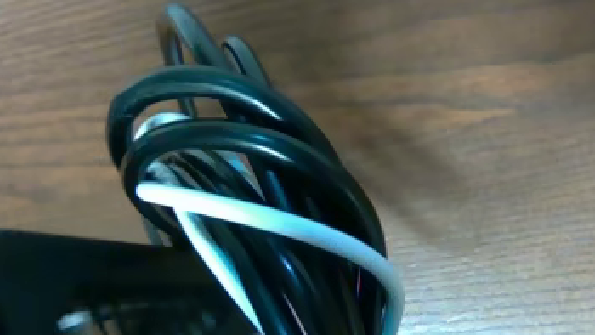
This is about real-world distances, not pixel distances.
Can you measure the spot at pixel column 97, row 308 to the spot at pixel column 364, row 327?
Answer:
The straight-line distance between the spot at pixel column 97, row 308 and the spot at pixel column 364, row 327 is 5.8 cm.
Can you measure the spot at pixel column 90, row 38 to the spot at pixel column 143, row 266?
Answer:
The straight-line distance between the spot at pixel column 90, row 38 and the spot at pixel column 143, row 266 is 25.3 cm.
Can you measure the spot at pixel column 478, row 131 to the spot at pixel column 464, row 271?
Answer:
The straight-line distance between the spot at pixel column 478, row 131 and the spot at pixel column 464, row 271 is 6.6 cm.
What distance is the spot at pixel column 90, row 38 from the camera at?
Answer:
The spot at pixel column 90, row 38 sits 34.7 cm from the camera.
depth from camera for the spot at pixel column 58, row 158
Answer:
The camera sees the spot at pixel column 58, row 158 at a depth of 35.0 cm.
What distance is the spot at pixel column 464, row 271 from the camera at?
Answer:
From where the picture was taken, the spot at pixel column 464, row 271 is about 25.5 cm away.
